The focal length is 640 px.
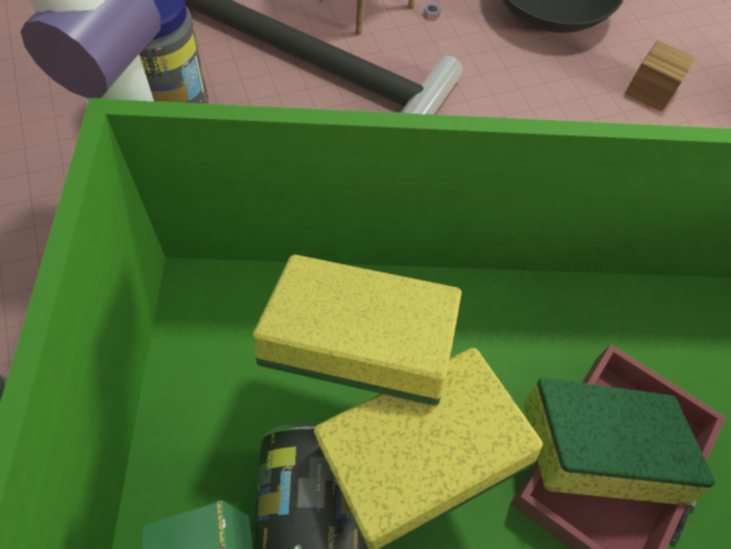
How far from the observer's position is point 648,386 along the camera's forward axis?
0.479 m

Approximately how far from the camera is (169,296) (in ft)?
1.665

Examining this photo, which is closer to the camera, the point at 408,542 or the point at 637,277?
the point at 408,542

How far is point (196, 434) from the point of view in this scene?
1.496ft

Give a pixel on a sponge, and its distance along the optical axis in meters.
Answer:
[615,443], 0.413 meters

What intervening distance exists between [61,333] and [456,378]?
0.704 ft

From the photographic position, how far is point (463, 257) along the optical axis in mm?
521

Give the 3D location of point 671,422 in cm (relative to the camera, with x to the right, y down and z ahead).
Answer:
(21.0, 10.1, 43.9)

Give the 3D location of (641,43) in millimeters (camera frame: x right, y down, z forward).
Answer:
(299, -249, 691)

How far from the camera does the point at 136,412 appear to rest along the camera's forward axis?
0.460 m

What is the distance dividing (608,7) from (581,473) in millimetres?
514

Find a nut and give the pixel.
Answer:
(431,12)

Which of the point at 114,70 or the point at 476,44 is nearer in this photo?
the point at 114,70

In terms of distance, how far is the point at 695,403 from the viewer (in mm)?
459

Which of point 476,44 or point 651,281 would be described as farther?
point 476,44

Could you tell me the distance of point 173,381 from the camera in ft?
1.555

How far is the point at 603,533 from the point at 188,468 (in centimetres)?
28.9

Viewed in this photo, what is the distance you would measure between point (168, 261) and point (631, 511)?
0.396 meters

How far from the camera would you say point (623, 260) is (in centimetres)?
52.4
